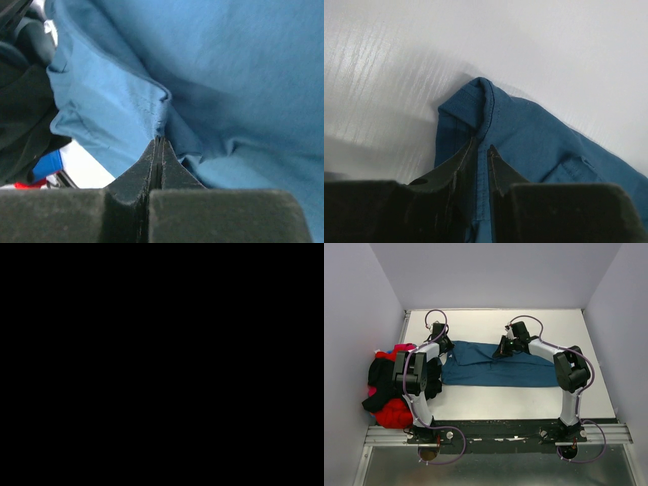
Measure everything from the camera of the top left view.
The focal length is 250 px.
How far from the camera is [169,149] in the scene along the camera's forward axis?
0.125 meters

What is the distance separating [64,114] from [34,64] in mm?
81

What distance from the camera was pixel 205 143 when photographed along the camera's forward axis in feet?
0.583

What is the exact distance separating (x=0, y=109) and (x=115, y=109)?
191 mm

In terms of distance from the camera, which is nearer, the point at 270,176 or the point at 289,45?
the point at 289,45

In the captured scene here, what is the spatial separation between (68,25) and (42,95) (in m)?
0.196

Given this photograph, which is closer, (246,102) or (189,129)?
(246,102)

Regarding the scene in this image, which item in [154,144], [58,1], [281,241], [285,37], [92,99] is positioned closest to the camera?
[281,241]

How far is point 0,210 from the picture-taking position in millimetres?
34

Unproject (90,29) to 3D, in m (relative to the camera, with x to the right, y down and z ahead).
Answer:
(-0.058, -0.075, 0.202)

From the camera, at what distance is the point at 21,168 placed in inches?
15.33

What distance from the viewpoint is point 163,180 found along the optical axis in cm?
8.6

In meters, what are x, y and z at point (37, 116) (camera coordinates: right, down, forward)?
(-0.187, -0.007, 0.376)

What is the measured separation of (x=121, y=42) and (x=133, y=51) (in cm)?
1.2

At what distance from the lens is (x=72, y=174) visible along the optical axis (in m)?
0.514

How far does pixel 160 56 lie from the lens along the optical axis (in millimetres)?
181

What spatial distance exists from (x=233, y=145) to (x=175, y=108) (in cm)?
5.1

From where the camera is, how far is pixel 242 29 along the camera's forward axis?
0.128m

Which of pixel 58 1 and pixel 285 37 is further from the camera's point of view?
pixel 58 1

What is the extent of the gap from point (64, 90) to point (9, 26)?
0.349 feet

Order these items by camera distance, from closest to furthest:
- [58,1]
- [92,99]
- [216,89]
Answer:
[216,89] → [58,1] → [92,99]

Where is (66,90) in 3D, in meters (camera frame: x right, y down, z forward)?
(-0.132, -0.043, 0.345)

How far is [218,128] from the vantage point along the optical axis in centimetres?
16.9
